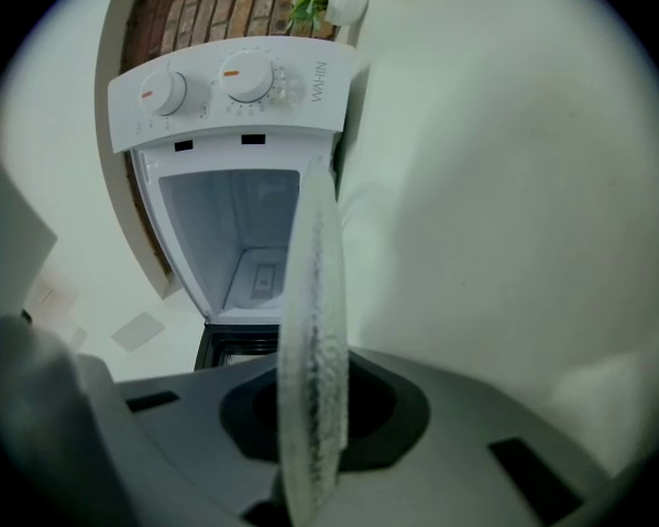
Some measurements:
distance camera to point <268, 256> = 20 inches
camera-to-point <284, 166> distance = 6 inches
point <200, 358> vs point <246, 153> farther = Point <200, 358>
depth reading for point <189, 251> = 8 inches
